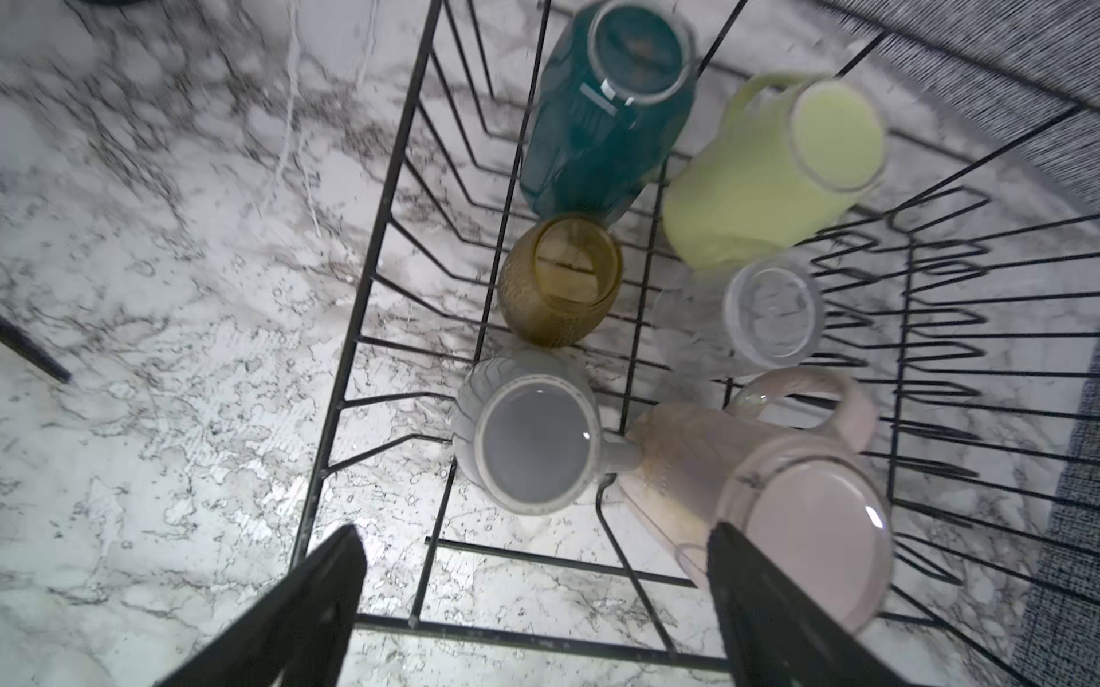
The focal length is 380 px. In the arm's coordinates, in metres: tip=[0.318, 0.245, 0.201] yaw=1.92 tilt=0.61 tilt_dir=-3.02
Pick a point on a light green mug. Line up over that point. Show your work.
Light green mug: pixel (792, 161)
Where the gripper would land: (506, 484)
Gap right in the picture ≈ 0.136 m
Gap up in the picture ≈ 0.136 m
Picture right, in the arm's axes = (cos(yaw), sin(yaw)) = (cos(1.92), sin(1.92)) = (-0.342, 0.940)
Picture up, in the arm's axes = (-sin(yaw), cos(yaw)) = (-0.940, -0.342)
Move = gap right · picture right + gap up · picture up = 0.136 · (-0.342, 0.940) + 0.136 · (-0.940, -0.342) = (-0.174, 0.081) m
Target = tip + move = (0.318, 0.245) + (-0.174, 0.081) = (0.144, 0.326) m
Length of the move = √((-0.174)² + 0.081²) = 0.192 m
Lined up already (within 0.02 m)? 0.192 ≥ 0.02, so no
